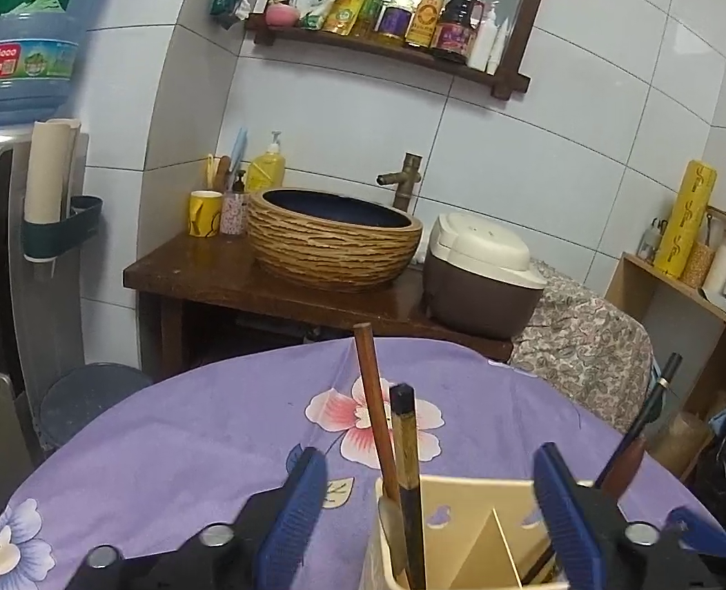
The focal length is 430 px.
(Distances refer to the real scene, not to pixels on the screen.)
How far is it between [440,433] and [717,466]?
65.3 cm

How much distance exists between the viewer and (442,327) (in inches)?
31.11

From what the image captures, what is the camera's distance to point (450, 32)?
34.81 inches

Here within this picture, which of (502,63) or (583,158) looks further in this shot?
(583,158)

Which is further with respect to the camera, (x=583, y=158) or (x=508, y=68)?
(x=583, y=158)

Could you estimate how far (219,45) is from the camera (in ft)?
2.854

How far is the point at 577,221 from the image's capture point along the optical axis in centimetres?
116.3

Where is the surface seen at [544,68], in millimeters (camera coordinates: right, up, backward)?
(483, 666, -1008)

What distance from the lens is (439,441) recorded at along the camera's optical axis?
1.505 ft

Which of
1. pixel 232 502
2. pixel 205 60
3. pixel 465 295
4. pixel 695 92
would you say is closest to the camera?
pixel 232 502

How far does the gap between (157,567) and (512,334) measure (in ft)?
2.633

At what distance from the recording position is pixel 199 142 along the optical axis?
0.975 metres

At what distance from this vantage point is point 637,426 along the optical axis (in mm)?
200

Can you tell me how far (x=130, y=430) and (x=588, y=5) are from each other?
1441mm

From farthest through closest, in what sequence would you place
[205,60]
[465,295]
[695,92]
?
[695,92], [205,60], [465,295]

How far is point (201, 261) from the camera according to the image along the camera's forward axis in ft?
2.818

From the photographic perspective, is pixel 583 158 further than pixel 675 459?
Yes

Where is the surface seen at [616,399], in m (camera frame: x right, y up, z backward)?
(0.568, -0.227, -0.811)

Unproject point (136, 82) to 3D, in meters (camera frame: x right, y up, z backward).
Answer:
(-0.462, 0.428, -0.680)

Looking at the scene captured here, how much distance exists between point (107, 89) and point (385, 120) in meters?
0.715

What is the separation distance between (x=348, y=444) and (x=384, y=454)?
0.261 m

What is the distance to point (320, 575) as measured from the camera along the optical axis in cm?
27.4

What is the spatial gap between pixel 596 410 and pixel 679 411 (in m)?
0.407
